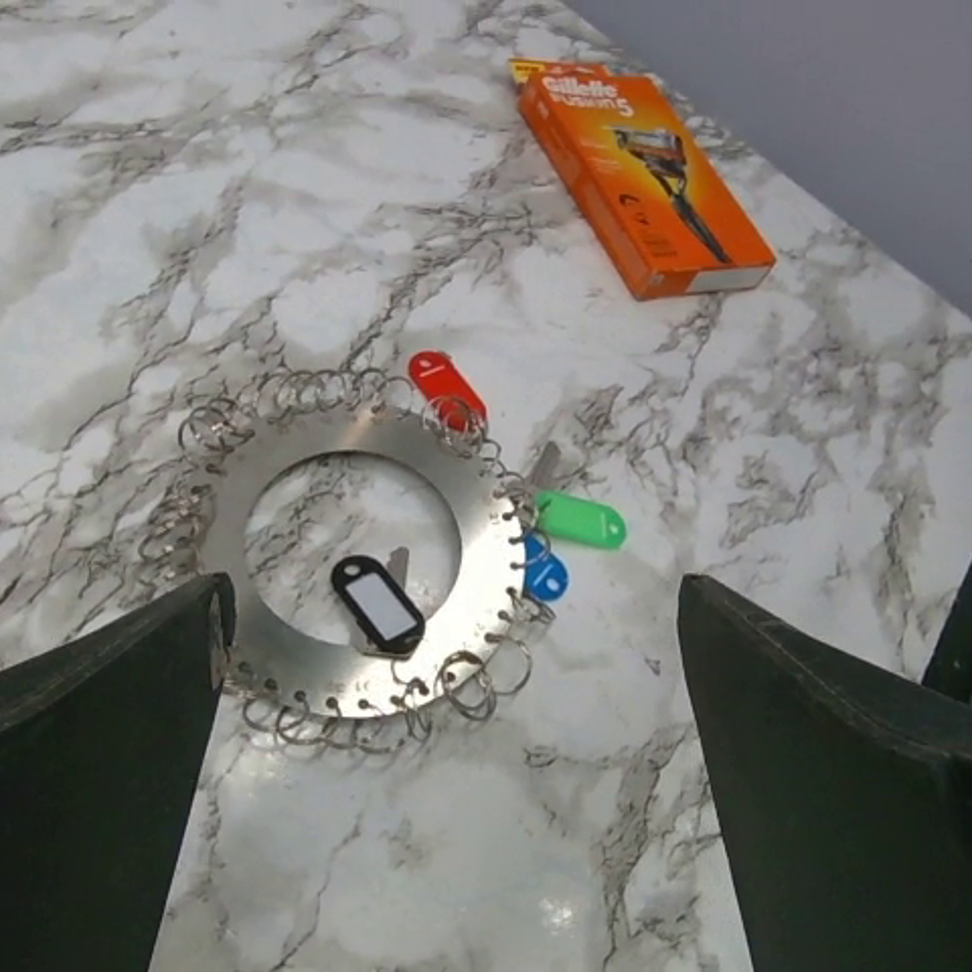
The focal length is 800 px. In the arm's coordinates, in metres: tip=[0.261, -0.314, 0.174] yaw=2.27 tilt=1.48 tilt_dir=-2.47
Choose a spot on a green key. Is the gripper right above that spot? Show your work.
Green key: at (570, 517)
Going straight down, the gripper lands at: (328, 796)
Offset right in the picture ≈ 0.092 m
Offset up in the picture ≈ 0.125 m
Picture right, in the arm's axes = (cos(yaw), sin(yaw)) = (cos(2.27), sin(2.27)) = (-0.644, 0.765)
Picture up, in the arm's axes = (-sin(yaw), cos(yaw)) = (-0.765, -0.644)
Move = offset right * picture right + offset up * picture up = 0.092 * (-0.644, 0.765) + 0.125 * (-0.765, -0.644) = (-0.155, -0.010) m
New position = tip + move = (0.261, -0.314) + (-0.155, -0.010) = (0.106, -0.324) m
Length of the move = sqrt((-0.155)^2 + (-0.010)^2) = 0.155 m
Lined up (within 0.02 m)? 0.155 >= 0.02, so no
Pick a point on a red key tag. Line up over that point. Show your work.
Red key tag: at (434, 375)
Going straight down, the gripper lands at: (328, 796)
Offset right in the picture ≈ 0.027 m
Offset up in the picture ≈ 0.195 m
Picture right, in the arm's axes = (cos(yaw), sin(yaw)) = (cos(2.27), sin(2.27)) = (-0.644, 0.765)
Picture up, in the arm's axes = (-sin(yaw), cos(yaw)) = (-0.765, -0.644)
Move = offset right * picture right + offset up * picture up = 0.027 * (-0.644, 0.765) + 0.195 * (-0.765, -0.644) = (-0.167, -0.105) m
New position = tip + move = (0.261, -0.314) + (-0.167, -0.105) = (0.094, -0.419) m
Length of the move = sqrt((-0.167)^2 + (-0.105)^2) = 0.197 m
Lined up to begin with (within 0.02 m)? 0.197 >= 0.02, so no
